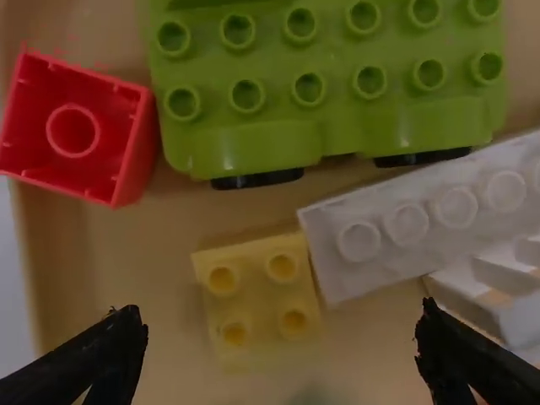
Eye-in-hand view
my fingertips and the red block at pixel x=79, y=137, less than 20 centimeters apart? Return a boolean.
True

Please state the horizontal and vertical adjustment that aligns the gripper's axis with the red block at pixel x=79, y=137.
Left 5.7 centimeters and up 4.9 centimeters

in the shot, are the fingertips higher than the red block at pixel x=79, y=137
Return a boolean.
False

